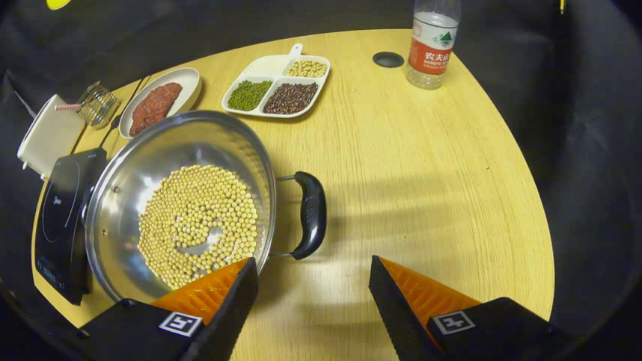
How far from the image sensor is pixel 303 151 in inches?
11.09

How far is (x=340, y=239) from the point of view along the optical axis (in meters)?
0.225

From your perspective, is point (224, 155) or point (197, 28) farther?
point (197, 28)

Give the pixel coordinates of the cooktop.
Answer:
(61, 217)

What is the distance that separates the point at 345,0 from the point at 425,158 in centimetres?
40.7

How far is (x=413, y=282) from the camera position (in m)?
0.108

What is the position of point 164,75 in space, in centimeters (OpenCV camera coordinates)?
(-35.3, -26.1, 40.6)

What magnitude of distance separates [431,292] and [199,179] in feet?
0.961

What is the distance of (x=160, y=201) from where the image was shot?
28.0 centimetres

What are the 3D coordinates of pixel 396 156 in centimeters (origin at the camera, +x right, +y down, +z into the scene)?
(8.6, -3.0, 25.9)

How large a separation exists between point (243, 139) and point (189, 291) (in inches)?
7.10

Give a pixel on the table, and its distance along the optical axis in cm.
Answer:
(432,187), 23.4 cm

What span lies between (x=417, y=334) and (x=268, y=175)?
17.0cm

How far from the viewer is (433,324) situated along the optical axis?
68 millimetres

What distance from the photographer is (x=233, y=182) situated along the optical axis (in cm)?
27.7

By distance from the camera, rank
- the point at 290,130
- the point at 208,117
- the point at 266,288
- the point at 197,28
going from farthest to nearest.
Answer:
the point at 197,28, the point at 290,130, the point at 208,117, the point at 266,288

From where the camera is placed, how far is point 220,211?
0.261m

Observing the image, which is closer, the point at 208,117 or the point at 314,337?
the point at 314,337

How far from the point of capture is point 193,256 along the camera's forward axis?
23.7 centimetres

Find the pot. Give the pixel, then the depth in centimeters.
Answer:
(181, 217), 26.4 centimeters
